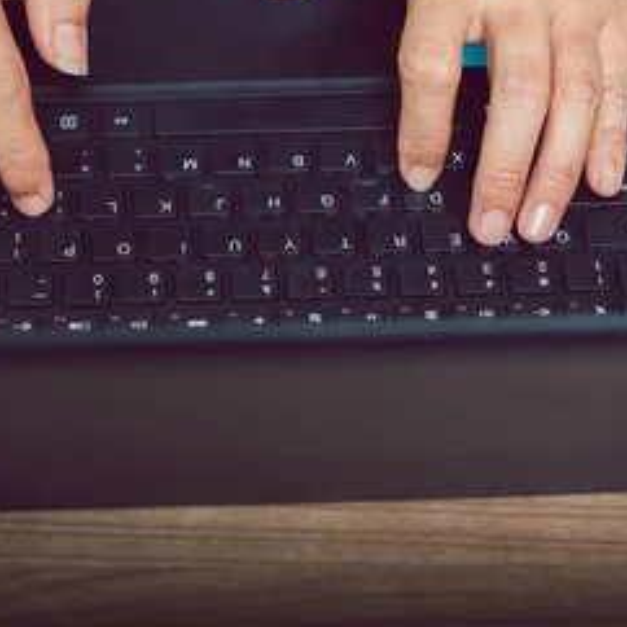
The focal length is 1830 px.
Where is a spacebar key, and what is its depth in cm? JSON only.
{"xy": [275, 115], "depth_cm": 66.0}
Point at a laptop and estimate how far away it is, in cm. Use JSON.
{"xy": [250, 180], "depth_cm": 64.2}
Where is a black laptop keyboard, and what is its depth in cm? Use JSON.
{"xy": [224, 237], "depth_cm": 62.8}
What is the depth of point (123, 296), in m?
0.61
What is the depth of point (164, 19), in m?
0.69
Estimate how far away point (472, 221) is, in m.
0.63
